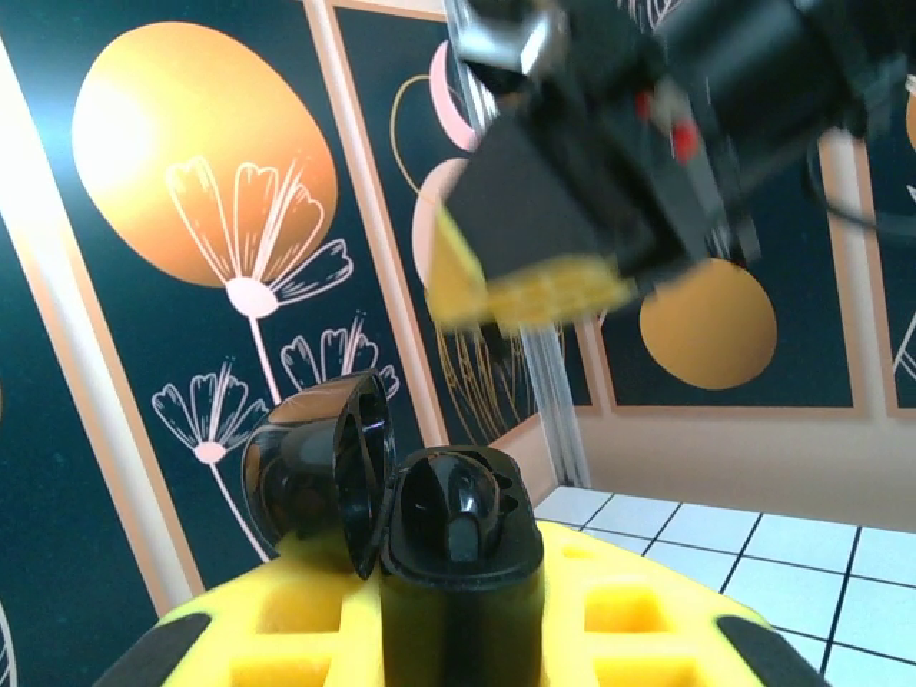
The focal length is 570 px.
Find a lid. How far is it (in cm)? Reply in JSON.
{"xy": [319, 457], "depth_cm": 6.6}
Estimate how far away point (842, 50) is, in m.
0.139
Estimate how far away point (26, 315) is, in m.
0.445
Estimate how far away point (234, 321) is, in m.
0.568
